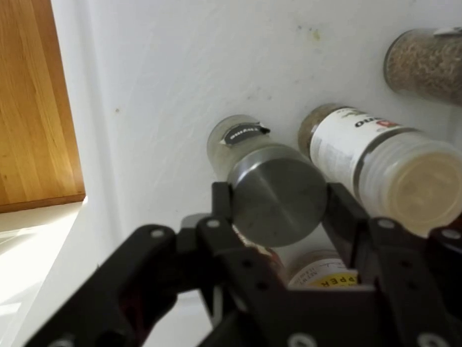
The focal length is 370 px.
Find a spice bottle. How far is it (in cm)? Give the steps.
Location: (269, 183)
Opposite edges: (233, 191), (310, 161)
Size in the image = sqrt((310 - 233)^2 + (191 - 161)^2) = 83 px
True size: about 3.5 cm
Distance = focal length * true size / size in the image = 370 * 3.5 / 83 = 15.6 cm
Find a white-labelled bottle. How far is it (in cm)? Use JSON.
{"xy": [378, 160], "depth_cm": 16.6}
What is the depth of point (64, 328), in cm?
8.1
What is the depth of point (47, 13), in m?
1.06
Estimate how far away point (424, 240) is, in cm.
12.4
